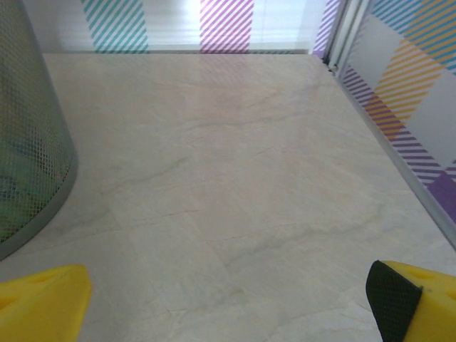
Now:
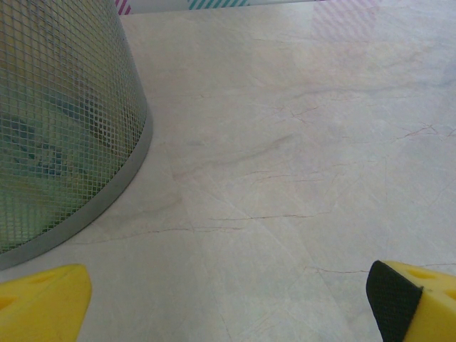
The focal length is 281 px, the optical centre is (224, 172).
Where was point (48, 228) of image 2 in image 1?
[1, 242]
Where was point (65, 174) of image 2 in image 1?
[18, 197]
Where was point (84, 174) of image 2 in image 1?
[31, 196]
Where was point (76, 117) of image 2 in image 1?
[27, 154]
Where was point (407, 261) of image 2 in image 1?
[258, 228]
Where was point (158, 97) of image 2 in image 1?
[78, 132]
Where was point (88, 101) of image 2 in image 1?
[35, 142]
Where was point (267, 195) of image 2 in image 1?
[172, 199]
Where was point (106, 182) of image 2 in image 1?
[47, 202]
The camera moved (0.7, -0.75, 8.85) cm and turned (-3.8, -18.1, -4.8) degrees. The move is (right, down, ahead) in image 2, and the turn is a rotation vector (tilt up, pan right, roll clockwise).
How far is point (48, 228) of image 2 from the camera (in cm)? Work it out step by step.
In image 1: (1, 242)
Lens distortion: small
Without the rotation = (1, 242) rotated by (3.8, 18.1, 4.8) degrees = (118, 200)
Parallax in x = 118 − 48 = 70 px
Pixels from centre = 118 − 224 = -106 px
Depth = (focal length × move right − pixels from centre × move ahead) / parallax = (281 × 0.7 − (-106) × 8.85) / 70 = (196.7 − (-938.1)) / 70 = 1134.8 / 70 = 16.2 cm
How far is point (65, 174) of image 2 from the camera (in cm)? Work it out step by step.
In image 1: (18, 197)
Lens distortion: small
Without the rotation = (18, 197) rotated by (3.8, 18.1, 4.8) degrees = (132, 165)
Parallax in x = 132 − 65 = 67 px
Pixels from centre = 132 − 224 = -92 px
Depth = (focal length × move right − pixels from centre × move ahead) / parallax = (281 × 0.7 − (-92) × 8.85) / 67 = (196.7 − (-814.2)) / 67 = 1010.9 / 67 = 15.1 cm
